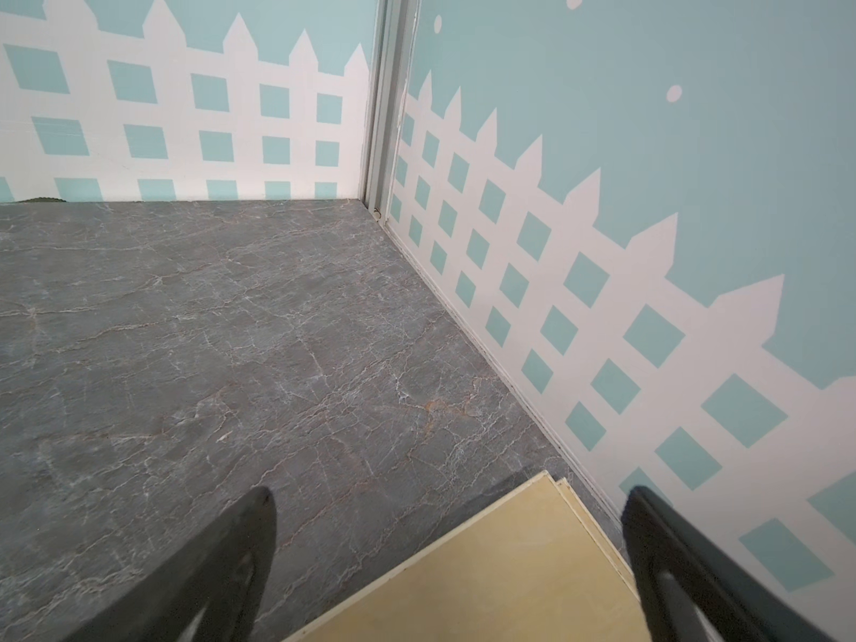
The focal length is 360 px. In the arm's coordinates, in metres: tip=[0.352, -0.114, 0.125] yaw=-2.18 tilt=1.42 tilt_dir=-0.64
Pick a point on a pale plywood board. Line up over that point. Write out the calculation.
Pale plywood board: at (519, 576)
Where the gripper would land: below the picture
Offset right in the picture ~ 0.066 m
Offset up in the picture ~ 0.038 m
Picture right, in the arm's axes = (cos(yaw), sin(yaw)) = (cos(-2.18), sin(-2.18)) = (-0.572, -0.820)
Picture up, in the arm's axes = (-sin(yaw), cos(yaw)) = (0.820, -0.572)
Move = offset right * picture right + offset up * picture up = 0.066 * (-0.572, -0.820) + 0.038 * (0.820, -0.572) = (-0.007, -0.076) m
Goal = tip + move = (0.352, -0.114) + (-0.007, -0.076) = (0.345, -0.190) m
Length of the move = sqrt((-0.007)**2 + (-0.076)**2) = 0.076 m
Already lined up (within 0.02 m)? 0.076 >= 0.02, so no
